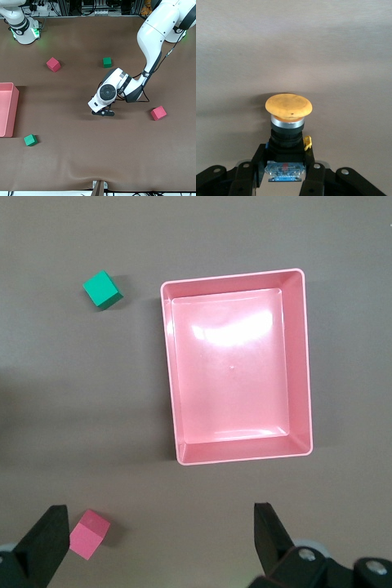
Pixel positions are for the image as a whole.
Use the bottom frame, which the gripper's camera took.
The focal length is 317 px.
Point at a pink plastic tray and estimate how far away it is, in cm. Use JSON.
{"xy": [297, 359], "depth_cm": 58.1}
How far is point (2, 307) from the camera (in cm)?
64.5
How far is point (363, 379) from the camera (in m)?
0.634
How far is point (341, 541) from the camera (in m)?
0.677
